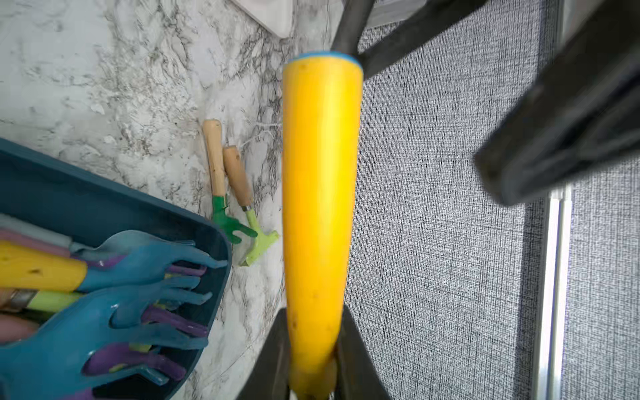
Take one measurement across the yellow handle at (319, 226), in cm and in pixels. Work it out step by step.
Real size ~ 2.0 cm
Opposite edges: (282, 226), (352, 226)
Apparent size = 352 - 282 = 70 px
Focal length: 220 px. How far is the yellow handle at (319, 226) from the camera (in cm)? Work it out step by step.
Depth = focal length * real size / apparent size = 220 * 2.0 / 70 = 6.3 cm
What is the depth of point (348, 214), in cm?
6.4
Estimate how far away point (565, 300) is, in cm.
41.6
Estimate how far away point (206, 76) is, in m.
0.29
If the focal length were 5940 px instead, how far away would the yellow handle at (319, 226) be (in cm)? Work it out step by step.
Depth = focal length * real size / apparent size = 5940 * 2.0 / 70 = 169.7 cm
